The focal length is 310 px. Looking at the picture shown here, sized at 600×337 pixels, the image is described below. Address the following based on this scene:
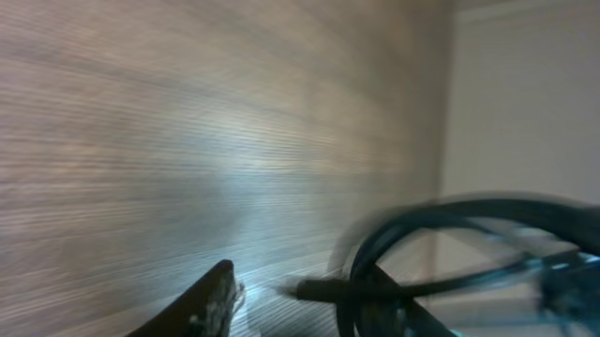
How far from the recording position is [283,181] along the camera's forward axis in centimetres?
27.7

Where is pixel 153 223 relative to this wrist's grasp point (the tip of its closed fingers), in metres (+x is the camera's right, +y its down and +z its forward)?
(-0.089, -0.001, 0.090)

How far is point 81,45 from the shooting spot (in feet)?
0.491

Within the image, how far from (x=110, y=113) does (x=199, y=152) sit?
0.192ft

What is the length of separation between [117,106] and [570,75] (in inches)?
32.34

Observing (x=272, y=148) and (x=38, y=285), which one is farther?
(x=272, y=148)

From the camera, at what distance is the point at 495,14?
2.277 feet

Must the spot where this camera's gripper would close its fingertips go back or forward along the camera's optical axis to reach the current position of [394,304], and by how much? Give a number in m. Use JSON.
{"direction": "back", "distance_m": 0.028}

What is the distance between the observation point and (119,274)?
172 mm

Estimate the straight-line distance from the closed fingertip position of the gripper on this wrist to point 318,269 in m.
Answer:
0.251

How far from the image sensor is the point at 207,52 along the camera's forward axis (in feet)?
0.676

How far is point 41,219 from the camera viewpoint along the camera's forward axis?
14.3cm

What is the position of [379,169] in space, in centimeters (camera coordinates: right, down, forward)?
(11.3, 0.1, 43.7)

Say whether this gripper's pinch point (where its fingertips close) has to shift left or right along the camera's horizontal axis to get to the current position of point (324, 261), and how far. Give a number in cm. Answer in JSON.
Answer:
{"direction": "right", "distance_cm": 2.8}

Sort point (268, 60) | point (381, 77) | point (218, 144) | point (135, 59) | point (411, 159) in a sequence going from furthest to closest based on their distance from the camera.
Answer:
point (411, 159)
point (381, 77)
point (268, 60)
point (218, 144)
point (135, 59)

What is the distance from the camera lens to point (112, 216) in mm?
167

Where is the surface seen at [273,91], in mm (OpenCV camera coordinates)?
(-23, -66, 257)

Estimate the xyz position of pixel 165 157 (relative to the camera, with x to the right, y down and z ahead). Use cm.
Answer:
(-8.4, -0.7, 18.8)

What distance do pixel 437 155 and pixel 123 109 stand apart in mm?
647

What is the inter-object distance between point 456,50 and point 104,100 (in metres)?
0.794

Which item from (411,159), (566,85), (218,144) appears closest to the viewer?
(218,144)

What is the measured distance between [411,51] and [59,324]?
539mm

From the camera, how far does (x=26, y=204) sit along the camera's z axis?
13.8 centimetres

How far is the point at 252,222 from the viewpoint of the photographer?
251 millimetres

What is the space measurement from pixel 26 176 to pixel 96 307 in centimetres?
7.8

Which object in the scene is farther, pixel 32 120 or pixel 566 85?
pixel 566 85

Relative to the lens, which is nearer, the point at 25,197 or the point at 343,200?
the point at 25,197
